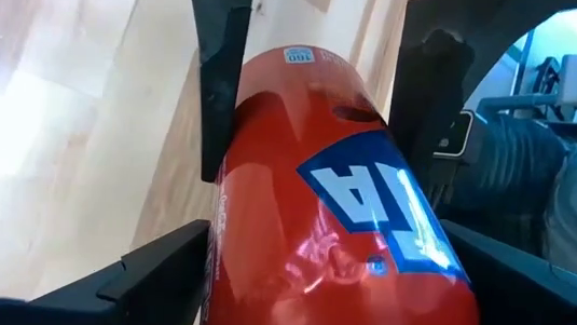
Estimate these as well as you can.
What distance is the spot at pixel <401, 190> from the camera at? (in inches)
3.1in
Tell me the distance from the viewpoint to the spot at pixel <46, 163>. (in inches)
8.0in
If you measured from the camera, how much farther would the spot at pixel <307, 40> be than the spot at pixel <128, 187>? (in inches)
2.5in
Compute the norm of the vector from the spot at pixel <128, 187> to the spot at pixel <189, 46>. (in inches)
4.1in
